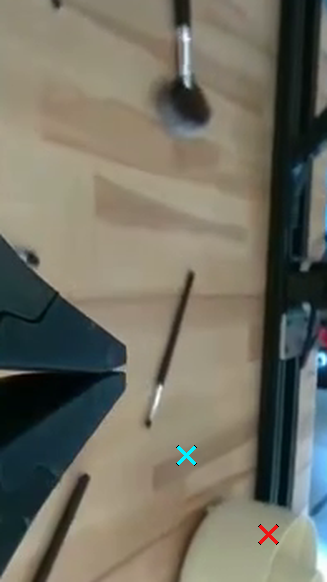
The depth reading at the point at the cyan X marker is 19 inches.
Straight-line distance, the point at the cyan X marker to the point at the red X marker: 4 inches.
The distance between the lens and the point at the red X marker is 18 inches.
